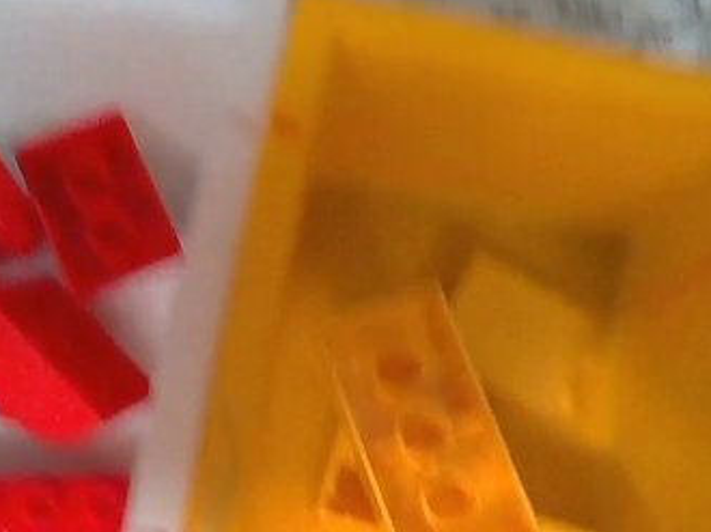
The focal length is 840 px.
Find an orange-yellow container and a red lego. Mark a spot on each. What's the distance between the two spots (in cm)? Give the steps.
Orange-yellow container: pixel (647, 190), depth ≈ 21.8 cm
Red lego: pixel (106, 218), depth ≈ 22.6 cm
Offset across the image ≈ 14.2 cm
Depth offset = 22.6 − 21.8 = 0.8 cm
Total distance = √(offset across the image² + depth offset²) = √(14.2² + 0.8²) = 14.2 cm
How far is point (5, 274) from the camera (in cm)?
24.1
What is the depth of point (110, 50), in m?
0.206
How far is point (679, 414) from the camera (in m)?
0.207
